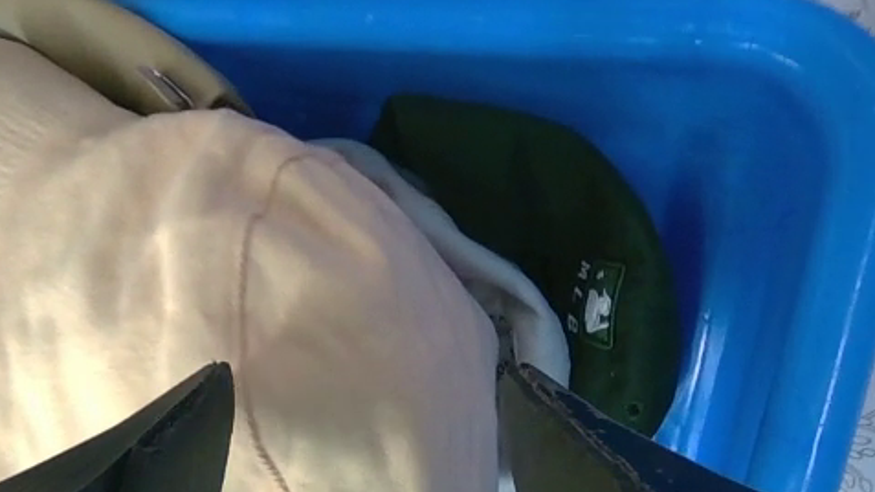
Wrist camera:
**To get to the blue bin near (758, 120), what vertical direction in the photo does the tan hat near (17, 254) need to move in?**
Up

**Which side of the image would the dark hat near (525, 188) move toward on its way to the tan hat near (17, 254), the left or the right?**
Left

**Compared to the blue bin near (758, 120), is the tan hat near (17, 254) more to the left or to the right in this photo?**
Left

